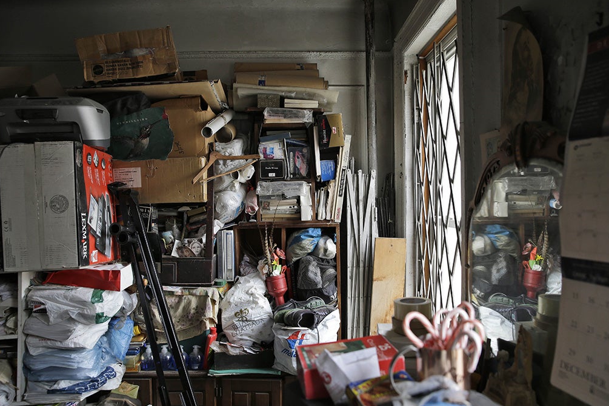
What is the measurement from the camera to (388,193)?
3.44m

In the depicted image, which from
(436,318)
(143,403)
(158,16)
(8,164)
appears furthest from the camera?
(158,16)

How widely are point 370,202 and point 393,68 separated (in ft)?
3.78

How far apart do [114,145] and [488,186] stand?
8.36ft

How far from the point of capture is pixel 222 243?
122 inches

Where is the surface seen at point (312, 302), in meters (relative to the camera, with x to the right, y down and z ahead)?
(0.06, 0.74, 3.08)

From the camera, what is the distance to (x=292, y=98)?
10.3ft

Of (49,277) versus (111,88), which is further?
(111,88)

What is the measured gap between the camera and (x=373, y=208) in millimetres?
3278

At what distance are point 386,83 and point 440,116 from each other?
34.3 inches

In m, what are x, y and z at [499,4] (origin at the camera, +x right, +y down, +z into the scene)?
(0.68, -0.69, 1.45)

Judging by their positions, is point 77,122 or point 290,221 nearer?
point 77,122

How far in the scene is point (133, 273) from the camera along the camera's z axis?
247 cm

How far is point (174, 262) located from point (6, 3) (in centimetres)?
258

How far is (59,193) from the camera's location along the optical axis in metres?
2.30

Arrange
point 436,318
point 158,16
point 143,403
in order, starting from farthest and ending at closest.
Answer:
point 158,16, point 143,403, point 436,318

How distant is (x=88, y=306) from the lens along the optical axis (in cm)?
227

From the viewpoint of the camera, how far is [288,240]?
327cm

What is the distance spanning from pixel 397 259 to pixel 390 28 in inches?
75.8

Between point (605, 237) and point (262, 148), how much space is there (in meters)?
2.54

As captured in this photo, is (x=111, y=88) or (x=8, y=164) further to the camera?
(x=111, y=88)

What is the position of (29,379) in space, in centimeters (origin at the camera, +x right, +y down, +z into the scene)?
(-152, 98, 229)

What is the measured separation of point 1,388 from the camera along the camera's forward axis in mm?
2194
